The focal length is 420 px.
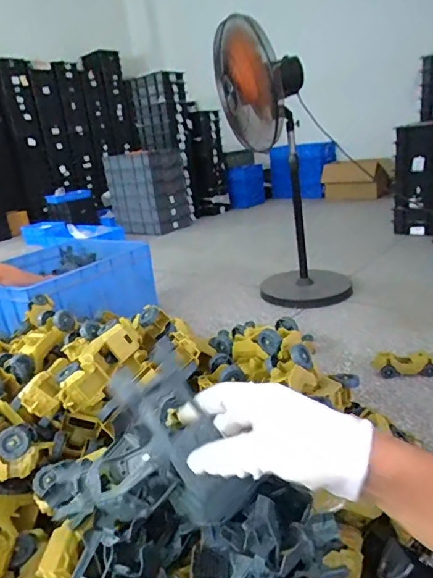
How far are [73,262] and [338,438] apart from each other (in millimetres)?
1468

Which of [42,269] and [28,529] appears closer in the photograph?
[28,529]

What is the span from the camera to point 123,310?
1.54 meters

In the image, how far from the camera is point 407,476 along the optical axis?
27.2 cm

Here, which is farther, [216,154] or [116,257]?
[216,154]

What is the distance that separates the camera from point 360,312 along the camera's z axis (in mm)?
1425

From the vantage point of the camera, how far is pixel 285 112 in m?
1.38

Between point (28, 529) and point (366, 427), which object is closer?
point (366, 427)

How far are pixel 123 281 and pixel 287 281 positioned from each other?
2.092ft

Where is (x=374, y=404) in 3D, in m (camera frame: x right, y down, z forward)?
(0.389, 0.284, 1.031)

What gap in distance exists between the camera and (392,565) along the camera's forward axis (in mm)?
312

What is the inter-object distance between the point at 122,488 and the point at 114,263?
3.885 ft

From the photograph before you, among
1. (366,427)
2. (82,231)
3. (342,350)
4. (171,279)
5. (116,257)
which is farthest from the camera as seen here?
(82,231)

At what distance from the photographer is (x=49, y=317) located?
2.553ft

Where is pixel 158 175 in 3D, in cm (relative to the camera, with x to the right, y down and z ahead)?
(-37.2, -72.2, 267.8)

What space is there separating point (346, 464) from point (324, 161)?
262.9 centimetres

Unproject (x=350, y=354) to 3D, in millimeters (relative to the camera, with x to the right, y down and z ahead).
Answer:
(392, 193, 1230)

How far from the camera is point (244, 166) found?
2791 mm

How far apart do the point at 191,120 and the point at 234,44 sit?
1.49 metres

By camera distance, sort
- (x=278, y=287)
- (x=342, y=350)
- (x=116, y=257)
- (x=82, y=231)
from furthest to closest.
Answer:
(x=82, y=231) → (x=278, y=287) → (x=116, y=257) → (x=342, y=350)

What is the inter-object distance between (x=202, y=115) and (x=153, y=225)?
0.78 metres

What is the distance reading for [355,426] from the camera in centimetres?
29.3

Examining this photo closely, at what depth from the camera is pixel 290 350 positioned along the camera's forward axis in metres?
0.61
